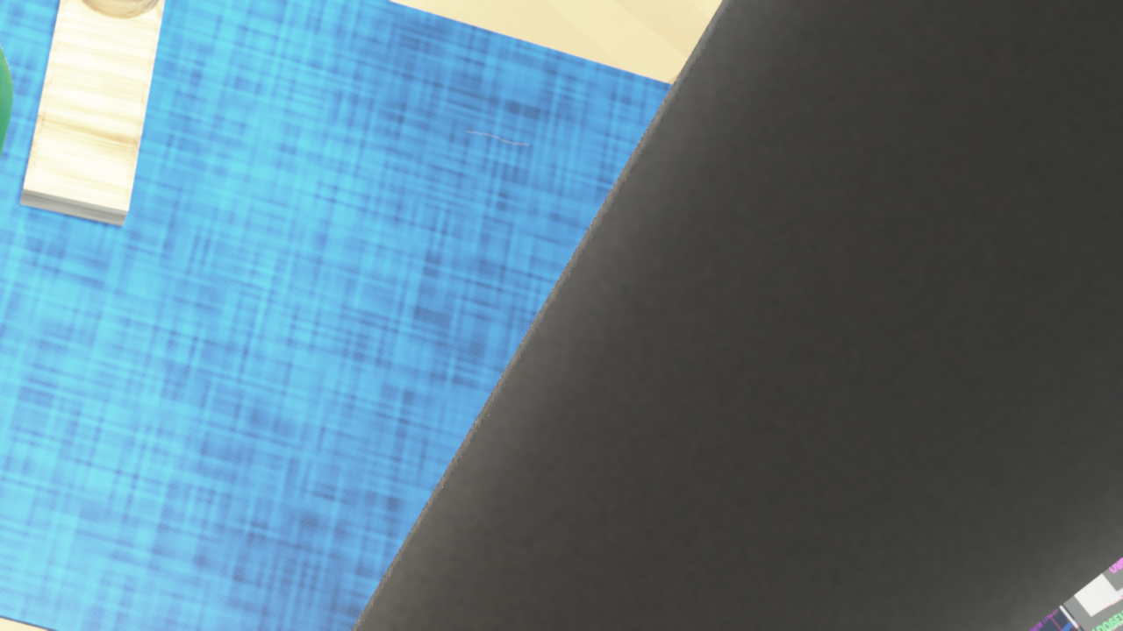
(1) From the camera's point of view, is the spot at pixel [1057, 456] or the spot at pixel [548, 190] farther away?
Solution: spot at pixel [548, 190]
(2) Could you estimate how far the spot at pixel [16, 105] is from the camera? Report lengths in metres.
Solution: 0.913
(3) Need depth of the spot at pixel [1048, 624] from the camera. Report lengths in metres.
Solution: 0.900
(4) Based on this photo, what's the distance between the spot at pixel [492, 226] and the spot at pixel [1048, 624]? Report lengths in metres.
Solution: 0.203
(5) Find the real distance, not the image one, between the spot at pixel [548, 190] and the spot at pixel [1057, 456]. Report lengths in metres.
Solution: 0.697
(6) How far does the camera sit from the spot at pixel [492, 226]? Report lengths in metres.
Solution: 0.938
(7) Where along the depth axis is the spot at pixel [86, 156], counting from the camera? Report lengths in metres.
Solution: 0.895
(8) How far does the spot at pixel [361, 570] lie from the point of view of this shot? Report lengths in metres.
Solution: 0.861
